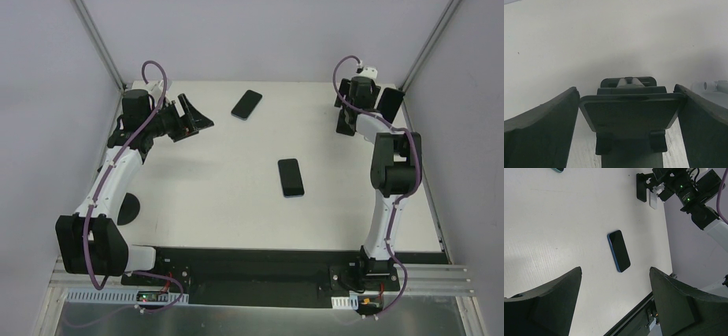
The distance separating the black phone stand at (630, 116) from the fingertips is 0.026 m.
